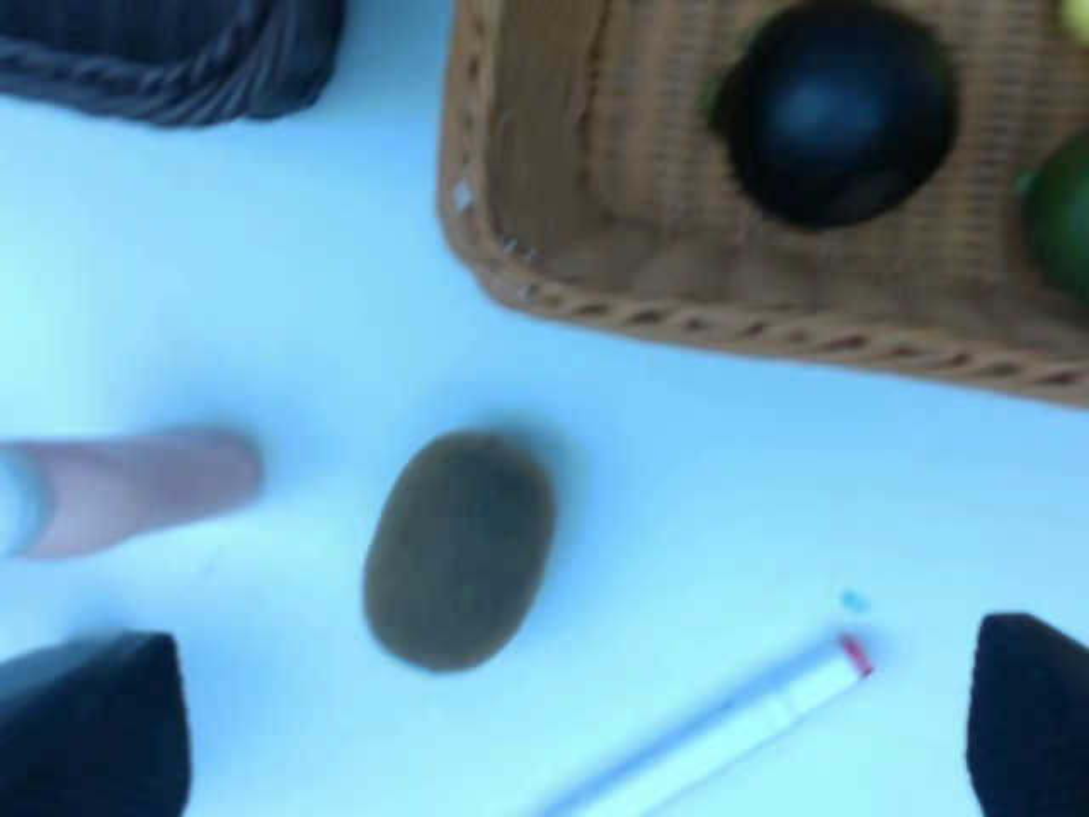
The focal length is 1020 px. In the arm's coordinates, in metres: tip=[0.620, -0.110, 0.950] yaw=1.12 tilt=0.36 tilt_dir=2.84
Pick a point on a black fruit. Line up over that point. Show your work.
Black fruit: pixel (834, 114)
Where the gripper would land: (595, 478)
Offset right in the picture ≈ 0.061 m
Offset up in the picture ≈ 0.101 m
Picture right, in the arm's axes = (cos(yaw), sin(yaw)) = (cos(1.12), sin(1.12)) = (0.436, 0.900)
Picture up, in the arm's axes = (-sin(yaw), cos(yaw)) = (-0.900, 0.436)
Move = offset right × picture right + offset up × picture up = 0.061 × (0.436, 0.900) + 0.101 × (-0.900, 0.436) = (-0.064, 0.099) m
New position = tip + move = (0.620, -0.110) + (-0.064, 0.099) = (0.556, -0.011) m
Length of the move = √((-0.064)² + 0.099²) = 0.118 m
Lined up before moving (within 0.02 m)? 0.118 ≥ 0.02, so no
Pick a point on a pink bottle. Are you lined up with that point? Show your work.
Pink bottle: pixel (74, 497)
Where the gripper would land: (595, 478)
Offset right in the picture ≈ -0.122 m
Offset up in the picture ≈ 0.008 m
Picture right, in the arm's axes = (cos(yaw), sin(yaw)) = (cos(1.12), sin(1.12)) = (0.436, 0.900)
Picture up, in the arm's axes = (-sin(yaw), cos(yaw)) = (-0.900, 0.436)
Move = offset right × picture right + offset up × picture up = -0.122 × (0.436, 0.900) + 0.008 × (-0.900, 0.436) = (-0.060, -0.106) m
New position = tip + move = (0.620, -0.110) + (-0.060, -0.106) = (0.560, -0.216) m
Length of the move = √((-0.060)² + (-0.106)²) = 0.122 m
Lined up (within 0.02 m)? 0.122 ≥ 0.02, so no
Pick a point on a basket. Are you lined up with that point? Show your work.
Basket: pixel (596, 208)
Where the gripper would land: (595, 478)
Offset right in the picture ≈ 0.002 m
Offset up in the picture ≈ 0.089 m
Picture right, in the arm's axes = (cos(yaw), sin(yaw)) = (cos(1.12), sin(1.12)) = (0.436, 0.900)
Picture up, in the arm's axes = (-sin(yaw), cos(yaw)) = (-0.900, 0.436)
Move = offset right × picture right + offset up × picture up = 0.002 × (0.436, 0.900) + 0.089 × (-0.900, 0.436) = (-0.079, 0.041) m
New position = tip + move = (0.620, -0.110) + (-0.079, 0.041) = (0.541, -0.069) m
Length of the move = √((-0.079)² + 0.041²) = 0.089 m
Lined up (within 0.02 m)? 0.089 ≥ 0.02, so no
